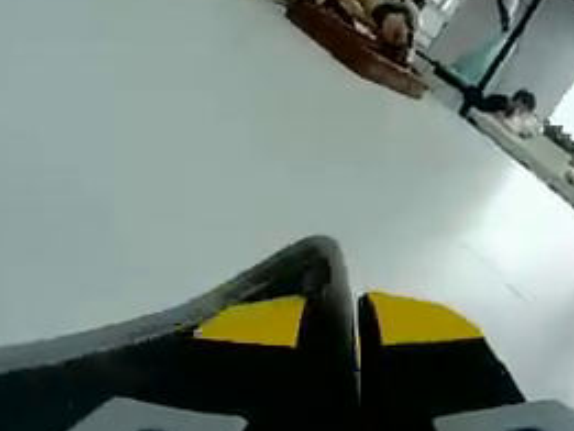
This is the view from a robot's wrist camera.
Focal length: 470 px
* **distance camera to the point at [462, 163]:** 756 mm
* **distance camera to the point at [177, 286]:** 162 mm
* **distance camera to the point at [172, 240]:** 180 mm
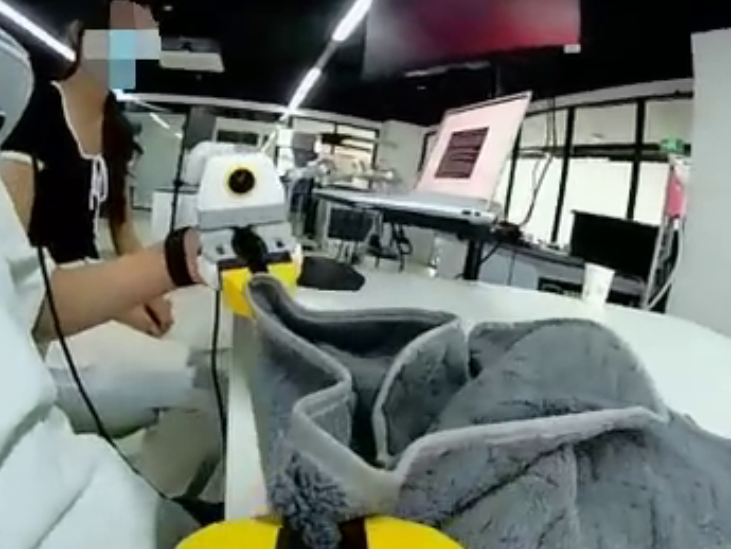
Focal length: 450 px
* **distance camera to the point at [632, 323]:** 729 mm
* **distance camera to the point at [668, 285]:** 2349 mm
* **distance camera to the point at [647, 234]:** 3020 mm
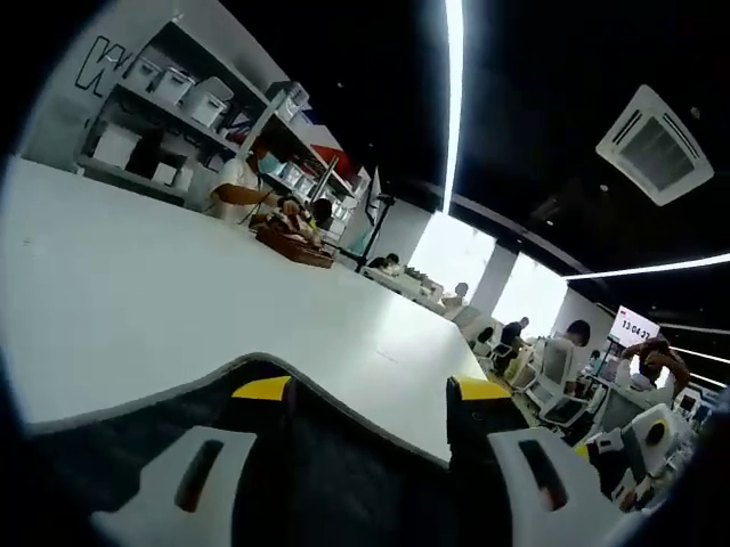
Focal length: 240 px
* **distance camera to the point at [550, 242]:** 3996 mm
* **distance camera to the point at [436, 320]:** 1212 mm
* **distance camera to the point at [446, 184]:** 3678 mm
